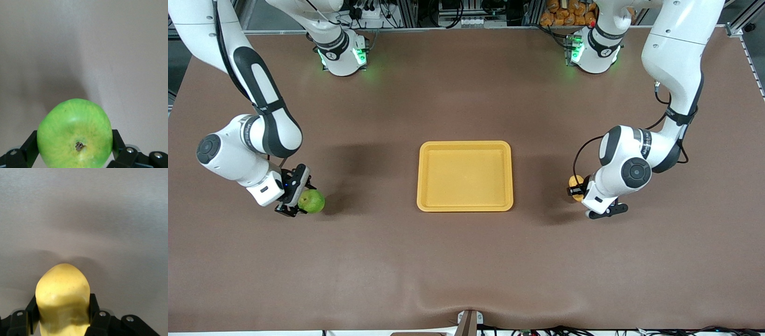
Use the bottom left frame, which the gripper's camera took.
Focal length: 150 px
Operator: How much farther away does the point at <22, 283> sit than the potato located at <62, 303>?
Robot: about 1.9 in
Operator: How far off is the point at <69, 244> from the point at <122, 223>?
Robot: about 2.3 in
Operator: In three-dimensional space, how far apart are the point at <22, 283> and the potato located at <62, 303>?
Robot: about 2.9 in
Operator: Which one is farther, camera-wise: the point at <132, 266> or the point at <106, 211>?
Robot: the point at <132, 266>
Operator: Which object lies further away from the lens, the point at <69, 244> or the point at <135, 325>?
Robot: the point at <69, 244>
